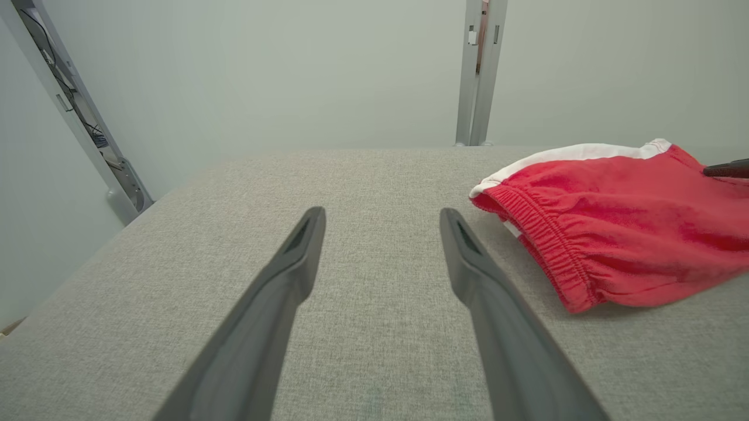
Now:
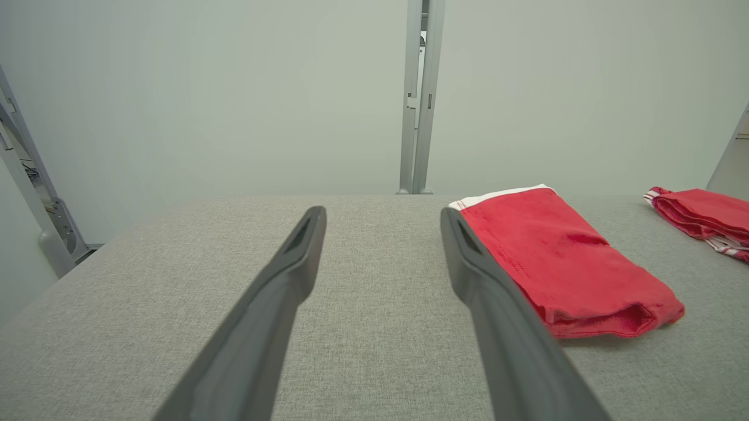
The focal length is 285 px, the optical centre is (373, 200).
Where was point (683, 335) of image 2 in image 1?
out of view
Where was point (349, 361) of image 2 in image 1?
[413, 344]
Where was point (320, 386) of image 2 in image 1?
[380, 373]
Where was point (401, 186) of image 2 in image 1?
[458, 135]
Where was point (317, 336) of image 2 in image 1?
[374, 310]
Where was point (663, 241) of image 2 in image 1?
out of view
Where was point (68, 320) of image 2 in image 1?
[117, 277]
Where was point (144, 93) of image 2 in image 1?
[187, 46]
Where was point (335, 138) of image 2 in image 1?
[384, 85]
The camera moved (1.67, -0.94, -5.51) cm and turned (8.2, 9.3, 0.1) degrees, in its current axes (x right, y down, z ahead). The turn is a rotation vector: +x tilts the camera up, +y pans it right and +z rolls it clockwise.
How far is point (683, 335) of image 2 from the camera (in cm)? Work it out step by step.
Match in image 1: out of view, so can't triangulate
Depth ≈ 23.9 cm
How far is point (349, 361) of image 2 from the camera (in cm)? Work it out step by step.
Match in image 1: (413, 344)
Lens distortion: small
Corrected for the turn = (413, 344) rotated by (-8.2, -9.3, -0.1) degrees = (368, 398)
Parallax in y = 398 - 361 = 37 px
Pixels from centre = 398 - 200 = 198 px
Depth = (focal length · move down - pixels from centre · move ahead) / parallax = (285 · (-0.94) - 198 · (-5.51)) / 37 = (-267.9 - (-1090.98)) / 37 = 823.08 / 37 = 22.2 cm
